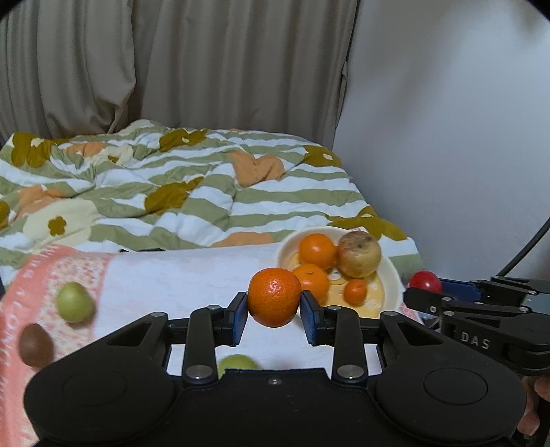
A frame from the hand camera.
depth separation the round orange tangerine seen at (273,297) to point (436,279)	52 millimeters
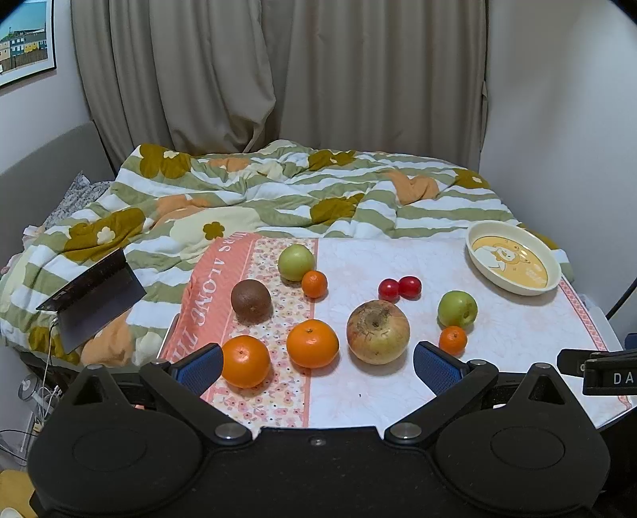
depth separation the large yellowish apple seen at (377,331) to the dark laptop seen at (93,289)	397 millimeters
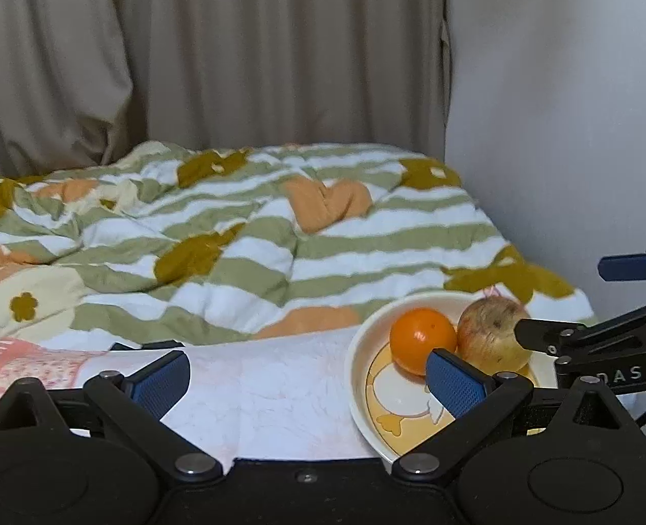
depth separation the white-pink cloth seen at (267,397) to the white wall seen at (588,91)	306 millimeters
